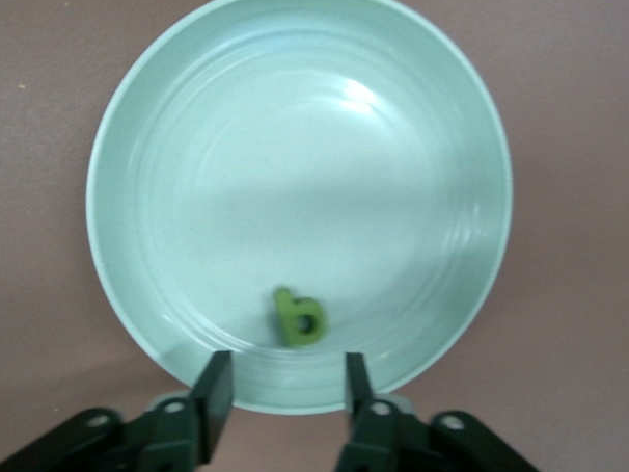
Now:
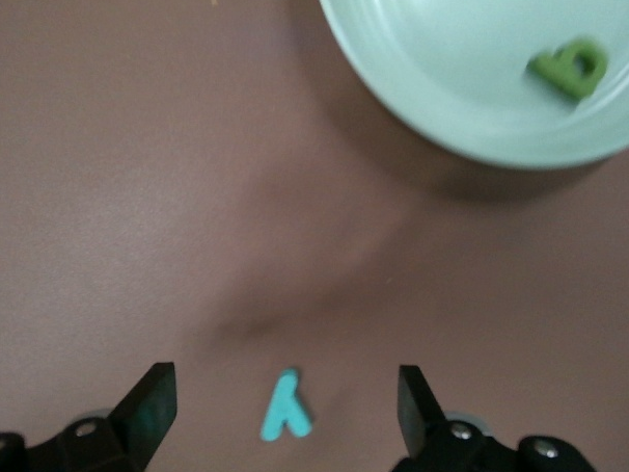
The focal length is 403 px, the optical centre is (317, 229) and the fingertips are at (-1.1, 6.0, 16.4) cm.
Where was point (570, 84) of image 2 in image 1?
[290, 329]
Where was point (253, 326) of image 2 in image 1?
out of view
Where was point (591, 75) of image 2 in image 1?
[308, 334]
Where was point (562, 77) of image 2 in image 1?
[288, 319]
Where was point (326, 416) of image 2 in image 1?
out of view
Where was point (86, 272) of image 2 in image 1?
out of view
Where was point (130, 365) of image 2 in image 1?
out of view
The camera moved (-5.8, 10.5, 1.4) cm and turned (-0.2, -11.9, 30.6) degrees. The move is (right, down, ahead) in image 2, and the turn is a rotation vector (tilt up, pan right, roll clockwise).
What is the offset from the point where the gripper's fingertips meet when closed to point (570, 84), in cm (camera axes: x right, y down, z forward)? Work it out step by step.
In image 1: (290, 329)
Lens distortion: small
Corrected for the turn = (290, 329) rotated by (0.2, 11.9, -30.6) degrees = (426, 307)
Disparity in y = 307 - 84 = 223 px
Pixels from centre = 307 - 229 = 78 px
Depth = (focal length * move down - pixels from centre * move ahead) / disparity = (403 * 10.5 - 78 * 1.4) / 223 = (4231.5 - 109.2) / 223 = 4122.3 / 223 = 18.5 cm
Right of the camera ~ 11.8 cm
Down from the camera ~ -6.7 cm
Offset = (right, down, depth) - fingertips = (11.8, -6.7, 18.5) - (-1.1, 6.0, 16.4) = (12.9, -12.7, 2.1) cm
Would the fingertips close on that exact spot? no
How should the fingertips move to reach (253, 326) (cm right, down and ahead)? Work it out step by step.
In image 1: out of view, so can't triangulate
Estimated depth ~ 19.8 cm
Right of the camera = (x - centre x) * depth / focal length = (253 - 317) * 19.8 / 403 = -3.1 cm
Down from the camera = (y - centre y) * depth / focal length = (326 - 229) * 19.8 / 403 = 4.8 cm
Offset = (right, down, depth) - fingertips = (-3.1, 4.8, 19.8) - (-1.1, 6.0, 16.4) = (-2.0, -1.2, 3.4) cm
Would the fingertips close on that exact spot? no
